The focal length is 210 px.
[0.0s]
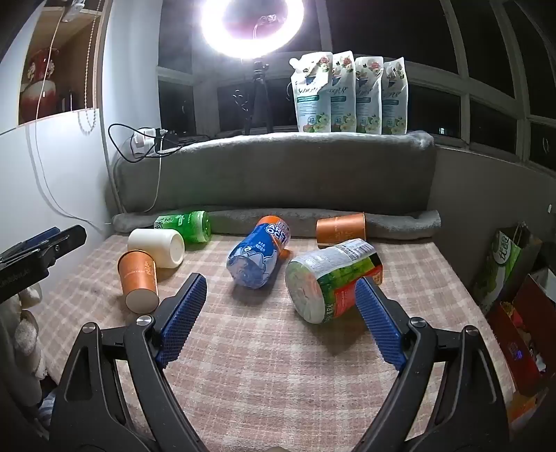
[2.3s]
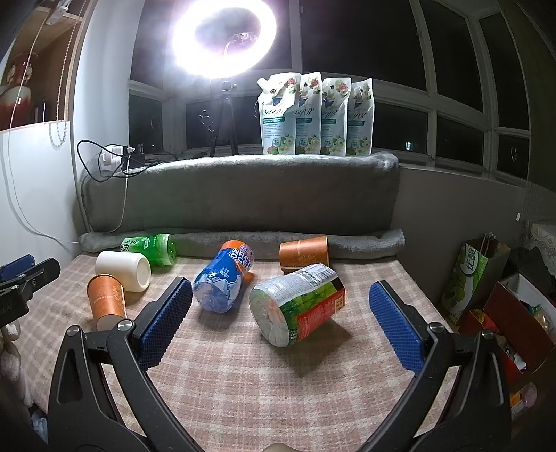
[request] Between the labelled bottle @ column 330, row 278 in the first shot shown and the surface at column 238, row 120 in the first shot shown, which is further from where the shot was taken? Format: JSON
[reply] {"result": "surface at column 238, row 120 in the first shot shown"}
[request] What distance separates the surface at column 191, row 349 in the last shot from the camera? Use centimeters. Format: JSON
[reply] {"result_cm": 21.9}
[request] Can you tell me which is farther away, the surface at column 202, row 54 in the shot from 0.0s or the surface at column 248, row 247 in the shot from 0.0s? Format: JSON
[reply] {"result": "surface at column 202, row 54 in the shot from 0.0s"}
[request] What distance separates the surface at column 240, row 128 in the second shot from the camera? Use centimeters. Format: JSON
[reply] {"result_cm": 112.2}
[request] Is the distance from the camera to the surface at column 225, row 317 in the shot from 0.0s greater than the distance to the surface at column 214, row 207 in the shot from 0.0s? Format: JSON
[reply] {"result": false}
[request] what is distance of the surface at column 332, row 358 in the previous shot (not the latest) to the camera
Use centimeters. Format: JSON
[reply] {"result_cm": 18.5}
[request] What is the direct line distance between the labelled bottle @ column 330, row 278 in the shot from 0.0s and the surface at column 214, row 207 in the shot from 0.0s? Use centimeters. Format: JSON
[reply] {"result_cm": 35.2}
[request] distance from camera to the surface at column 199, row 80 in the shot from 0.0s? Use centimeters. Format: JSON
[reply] {"result_cm": 97.9}
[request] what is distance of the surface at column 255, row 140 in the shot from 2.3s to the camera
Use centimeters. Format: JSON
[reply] {"result_cm": 114.9}
